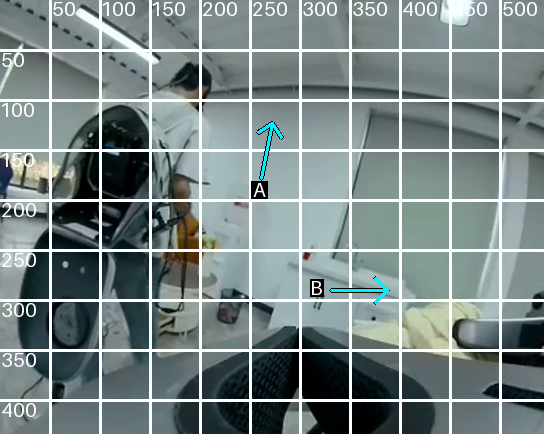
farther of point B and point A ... point A
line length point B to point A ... 2.27 meters
